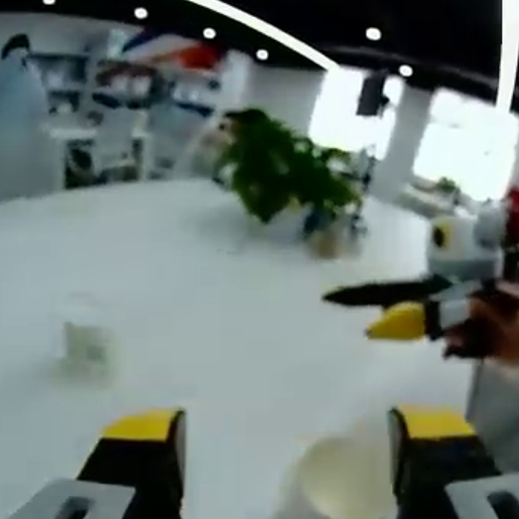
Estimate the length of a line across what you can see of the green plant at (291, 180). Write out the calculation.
Actual span ≈ 33.7 cm
Edges: (226, 148), (345, 207)
Span in the image = √((345 - 226)² + (207 - 148)²) = 133 px
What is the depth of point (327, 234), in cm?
81.7
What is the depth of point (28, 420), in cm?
23.6
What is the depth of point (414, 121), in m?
4.572
